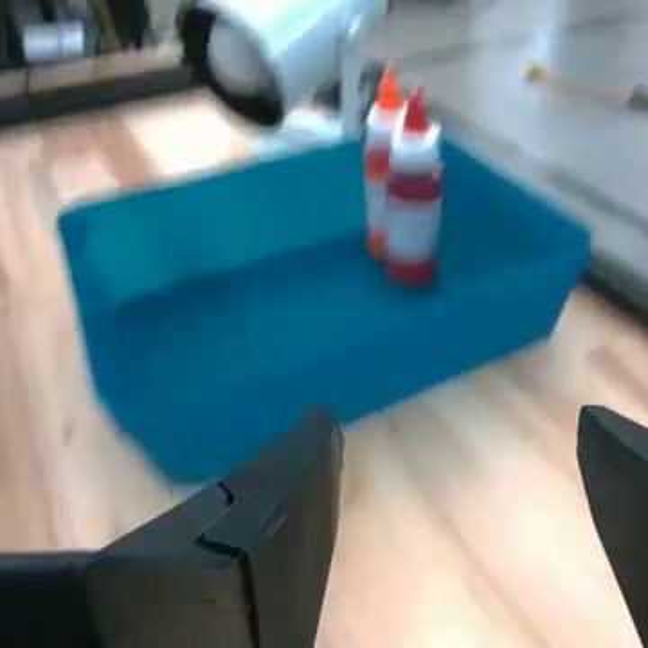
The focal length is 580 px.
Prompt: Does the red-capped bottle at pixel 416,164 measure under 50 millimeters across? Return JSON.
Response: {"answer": true}

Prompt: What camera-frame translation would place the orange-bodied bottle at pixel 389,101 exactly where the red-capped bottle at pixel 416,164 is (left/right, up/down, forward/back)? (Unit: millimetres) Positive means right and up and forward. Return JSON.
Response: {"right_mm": 16, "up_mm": -43, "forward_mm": -18}

